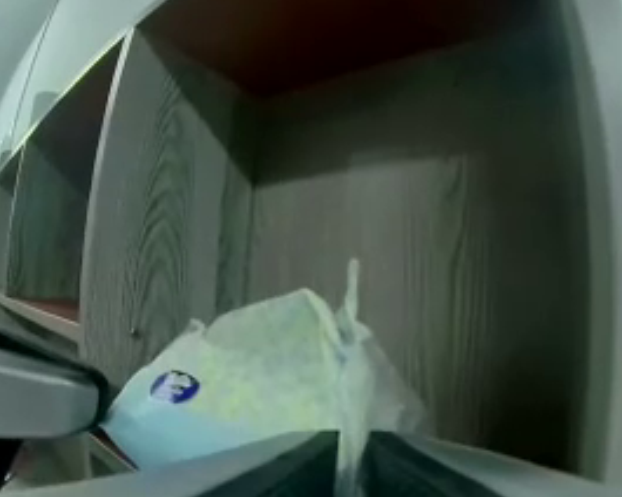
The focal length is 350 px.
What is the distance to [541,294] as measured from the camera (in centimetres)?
16.1

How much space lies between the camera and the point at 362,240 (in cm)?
23.3

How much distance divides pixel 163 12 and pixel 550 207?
26.7 centimetres

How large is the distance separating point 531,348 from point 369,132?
0.174m

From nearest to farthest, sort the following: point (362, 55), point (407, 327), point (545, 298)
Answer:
point (545, 298) < point (407, 327) < point (362, 55)

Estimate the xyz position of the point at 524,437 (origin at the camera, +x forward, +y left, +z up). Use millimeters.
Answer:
(154, -111, -101)

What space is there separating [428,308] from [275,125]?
199 millimetres

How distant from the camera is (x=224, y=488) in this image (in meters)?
0.066

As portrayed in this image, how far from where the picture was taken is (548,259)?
0.529 ft

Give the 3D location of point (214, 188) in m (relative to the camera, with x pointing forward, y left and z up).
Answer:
(0.276, 0.076, 0.047)

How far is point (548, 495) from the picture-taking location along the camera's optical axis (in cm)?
5.7

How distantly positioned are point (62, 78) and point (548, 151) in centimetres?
116.2

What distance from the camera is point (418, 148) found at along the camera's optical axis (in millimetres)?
216

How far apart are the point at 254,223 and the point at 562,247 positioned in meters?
0.226

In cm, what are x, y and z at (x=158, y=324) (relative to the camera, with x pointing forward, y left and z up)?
(23.3, 10.5, -5.1)

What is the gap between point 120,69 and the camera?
0.213 meters

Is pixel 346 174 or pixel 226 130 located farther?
pixel 226 130

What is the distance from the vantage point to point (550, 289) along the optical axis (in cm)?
15.8

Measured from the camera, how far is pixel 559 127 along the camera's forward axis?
16.3cm

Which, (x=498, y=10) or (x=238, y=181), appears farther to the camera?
(x=238, y=181)

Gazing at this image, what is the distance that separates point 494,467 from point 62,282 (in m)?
0.526

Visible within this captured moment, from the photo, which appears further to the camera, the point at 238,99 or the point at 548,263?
the point at 238,99

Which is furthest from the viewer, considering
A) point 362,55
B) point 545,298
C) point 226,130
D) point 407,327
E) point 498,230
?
point 226,130
